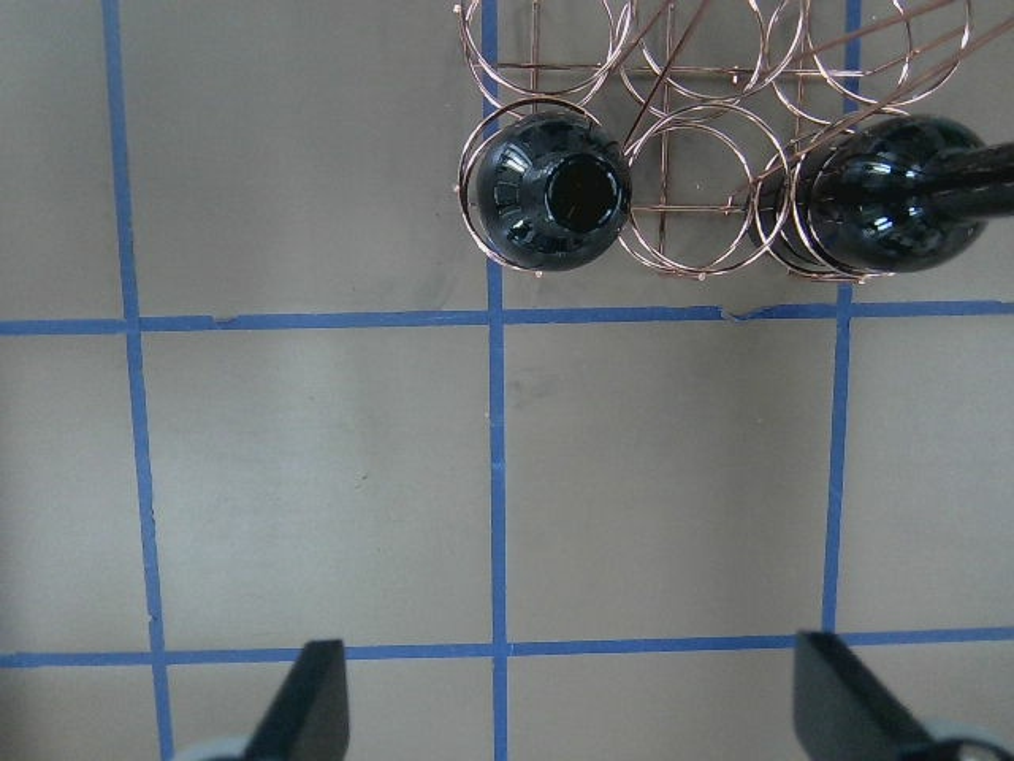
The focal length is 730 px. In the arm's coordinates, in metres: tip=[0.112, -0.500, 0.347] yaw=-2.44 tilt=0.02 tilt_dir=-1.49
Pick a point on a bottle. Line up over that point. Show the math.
Bottle: at (550, 175)
Where the gripper would land: (524, 425)
Gap right in the image ≈ 0.003 m
Gap up in the image ≈ 0.118 m
Image right, in the arm's axes = (cos(yaw), sin(yaw)) = (cos(-2.44), sin(-2.44)) = (-0.764, -0.645)
Image up, in the arm's axes = (-sin(yaw), cos(yaw)) = (0.645, -0.764)
Move = gap right × image right + gap up × image up = 0.003 × (-0.764, -0.645) + 0.118 × (0.645, -0.764) = (0.074, -0.092) m
Target = tip + move = (0.112, -0.500) + (0.074, -0.092) = (0.186, -0.592) m
Distance to move = √(0.074² + (-0.092)²) = 0.118 m
Lined up to begin with (within 0.02 m)? 0.118 ≥ 0.02, so no
